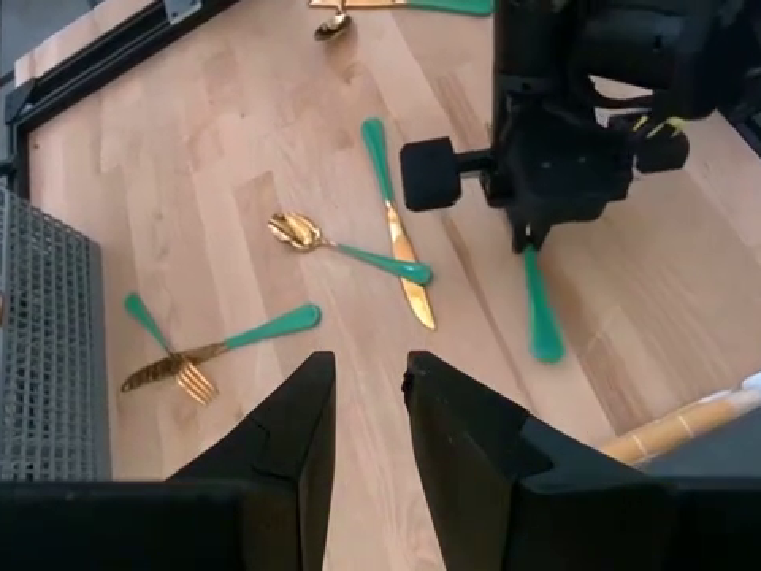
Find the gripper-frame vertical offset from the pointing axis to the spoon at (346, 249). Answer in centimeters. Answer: Go 7.2 cm down.
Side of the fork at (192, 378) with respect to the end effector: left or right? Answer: From what I can see, left.
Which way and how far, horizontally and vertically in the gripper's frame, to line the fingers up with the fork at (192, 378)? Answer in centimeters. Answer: You'd move 14.1 cm left and 19.4 cm down.
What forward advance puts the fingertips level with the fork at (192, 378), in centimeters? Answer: 34.3 cm or so.
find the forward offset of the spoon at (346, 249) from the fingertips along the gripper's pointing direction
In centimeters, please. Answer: Approximately 36.9 cm.
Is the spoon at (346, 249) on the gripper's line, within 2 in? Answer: No.
